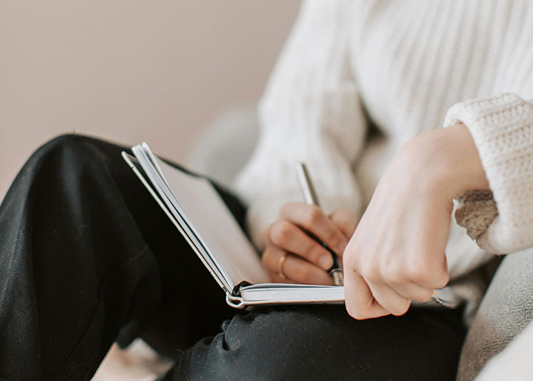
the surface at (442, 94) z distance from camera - 66.3 centimeters
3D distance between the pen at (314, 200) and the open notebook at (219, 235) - 9.2 centimeters
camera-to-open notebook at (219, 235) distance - 57.0 centimeters
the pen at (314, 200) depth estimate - 61.7 centimeters
